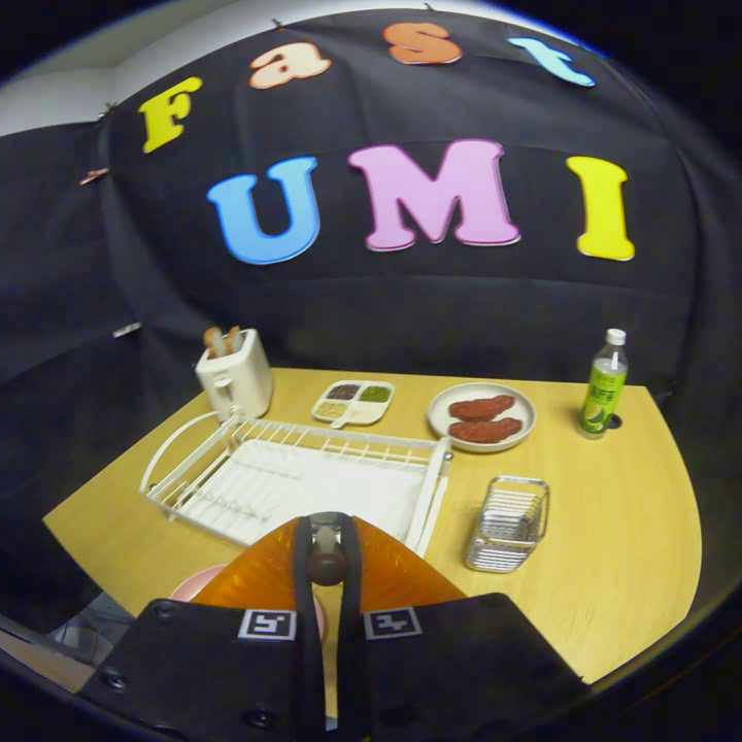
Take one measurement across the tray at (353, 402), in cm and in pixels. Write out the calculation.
True span ~ 16.2 cm
Edge pixels: (314, 404), (389, 404)
Span in the image = 389 - 314 = 75 px
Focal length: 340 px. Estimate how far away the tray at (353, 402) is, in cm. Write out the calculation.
Depth = focal length * true span / span in the image = 340 * 16.2 / 75 = 73.4 cm
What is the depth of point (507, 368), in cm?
78.0
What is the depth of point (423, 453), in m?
0.516
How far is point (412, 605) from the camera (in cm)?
7.2
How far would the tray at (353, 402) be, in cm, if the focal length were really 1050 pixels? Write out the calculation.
Depth = focal length * true span / span in the image = 1050 * 16.2 / 75 = 226.8 cm
